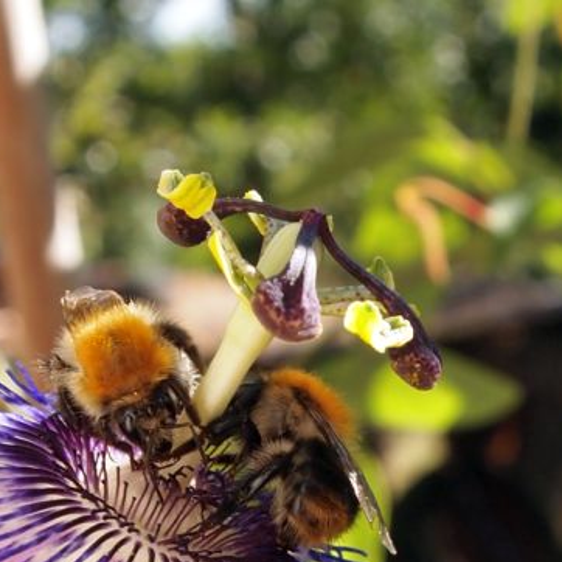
How far should the jaws open to grab the orange-brown bumblebee at x=295, y=457?

Something like 9 millimeters.

From the camera, how far is the orange-brown bumblebee at x=295, y=457?

145 millimeters.

I'm curious how long the orange-brown bumblebee at x=295, y=457 is.

close to 14 millimeters

